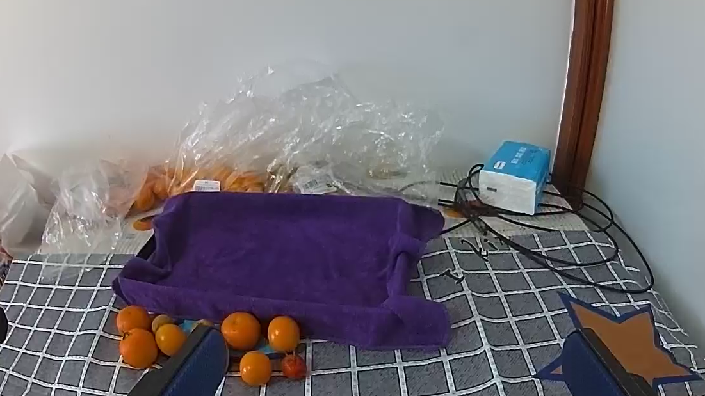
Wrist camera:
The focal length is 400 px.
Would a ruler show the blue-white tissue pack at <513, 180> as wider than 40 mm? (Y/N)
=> Y
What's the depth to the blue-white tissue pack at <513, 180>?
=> Its depth is about 54.8 cm.
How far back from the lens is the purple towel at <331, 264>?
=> Maybe 46.2 cm.
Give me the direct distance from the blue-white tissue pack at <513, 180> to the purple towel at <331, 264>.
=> Looks like 28.1 cm.
